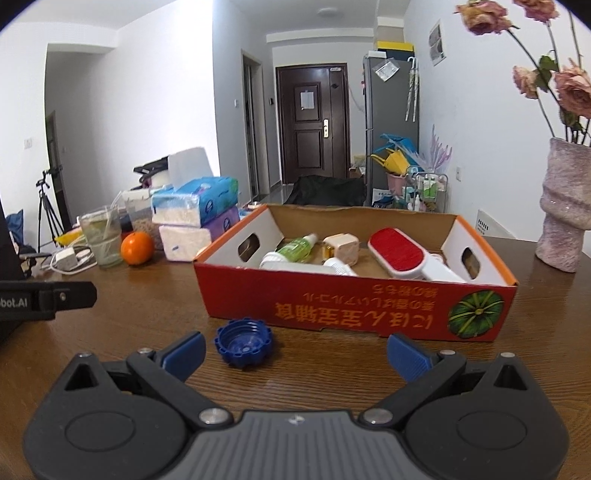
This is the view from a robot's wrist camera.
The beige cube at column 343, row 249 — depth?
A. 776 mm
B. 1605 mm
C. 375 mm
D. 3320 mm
C
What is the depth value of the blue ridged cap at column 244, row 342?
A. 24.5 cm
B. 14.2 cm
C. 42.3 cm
A
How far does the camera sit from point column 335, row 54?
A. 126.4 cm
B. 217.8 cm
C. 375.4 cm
C
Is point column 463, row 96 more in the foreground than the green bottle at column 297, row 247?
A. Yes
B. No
B
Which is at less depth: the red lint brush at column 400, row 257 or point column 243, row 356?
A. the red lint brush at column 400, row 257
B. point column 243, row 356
B
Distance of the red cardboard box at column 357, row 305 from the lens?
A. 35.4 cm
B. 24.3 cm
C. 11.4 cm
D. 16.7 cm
B
